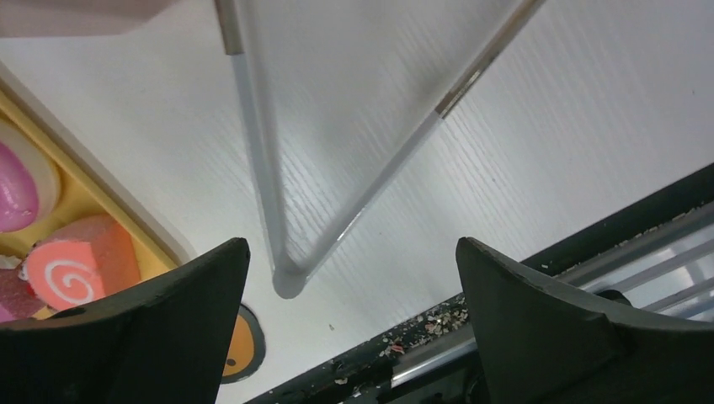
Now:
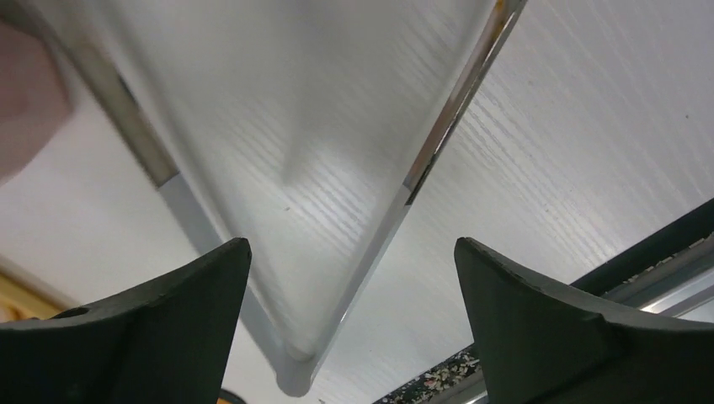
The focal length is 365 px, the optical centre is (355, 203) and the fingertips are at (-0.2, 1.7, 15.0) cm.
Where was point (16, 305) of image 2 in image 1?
[70, 174]
